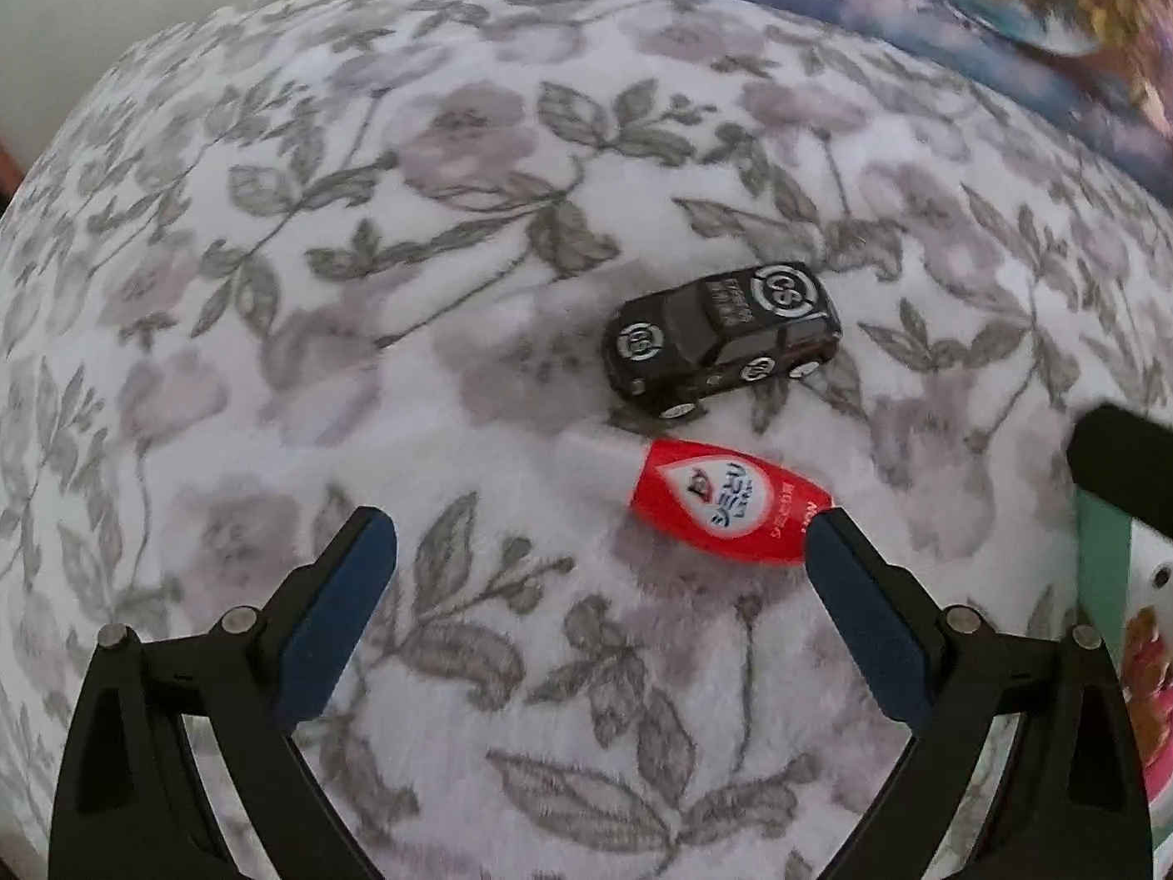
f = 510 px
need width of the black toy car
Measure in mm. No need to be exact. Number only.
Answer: 34
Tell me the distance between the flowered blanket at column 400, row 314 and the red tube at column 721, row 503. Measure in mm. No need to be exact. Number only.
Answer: 116
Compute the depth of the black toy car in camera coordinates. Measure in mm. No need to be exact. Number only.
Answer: 133
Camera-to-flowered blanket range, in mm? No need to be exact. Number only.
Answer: 160
